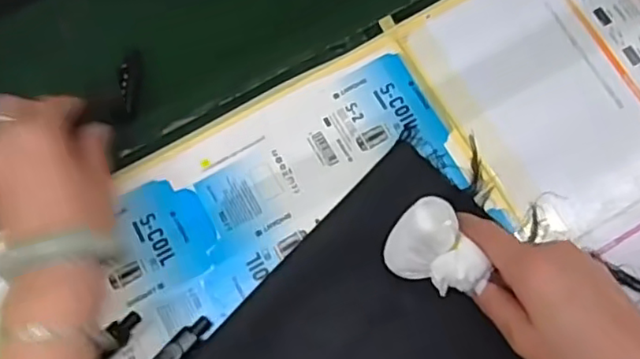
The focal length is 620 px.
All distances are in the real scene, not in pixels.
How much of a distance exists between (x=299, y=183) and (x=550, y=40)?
0.21 m

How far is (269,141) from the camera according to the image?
44.1 centimetres

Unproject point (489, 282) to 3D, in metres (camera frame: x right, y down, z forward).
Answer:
(0.103, 0.063, 0.376)

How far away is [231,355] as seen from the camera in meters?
0.39

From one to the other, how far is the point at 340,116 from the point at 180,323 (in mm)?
179

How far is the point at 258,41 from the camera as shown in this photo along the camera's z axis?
596 mm

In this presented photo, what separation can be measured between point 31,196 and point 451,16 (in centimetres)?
31.2

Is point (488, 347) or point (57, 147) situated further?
point (488, 347)

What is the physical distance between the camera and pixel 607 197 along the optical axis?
43.0 centimetres

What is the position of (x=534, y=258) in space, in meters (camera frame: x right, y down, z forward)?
(0.120, 0.044, 0.344)

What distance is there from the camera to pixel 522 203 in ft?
1.39

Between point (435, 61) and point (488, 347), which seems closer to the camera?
point (488, 347)

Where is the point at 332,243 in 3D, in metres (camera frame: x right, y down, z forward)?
(0.008, 0.043, 0.413)

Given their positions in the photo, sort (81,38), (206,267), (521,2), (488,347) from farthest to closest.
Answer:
(81,38) > (521,2) > (206,267) > (488,347)

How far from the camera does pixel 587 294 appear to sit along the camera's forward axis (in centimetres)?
33.3

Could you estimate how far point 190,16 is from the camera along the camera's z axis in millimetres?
586

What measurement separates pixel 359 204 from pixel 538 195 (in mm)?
123

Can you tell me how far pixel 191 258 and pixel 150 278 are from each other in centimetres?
2.9

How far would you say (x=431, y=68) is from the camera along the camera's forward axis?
45.1 cm

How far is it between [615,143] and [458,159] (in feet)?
0.38

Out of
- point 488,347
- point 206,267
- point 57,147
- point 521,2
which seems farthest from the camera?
point 521,2

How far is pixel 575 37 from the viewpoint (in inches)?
17.85

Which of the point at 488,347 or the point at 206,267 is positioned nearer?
the point at 488,347
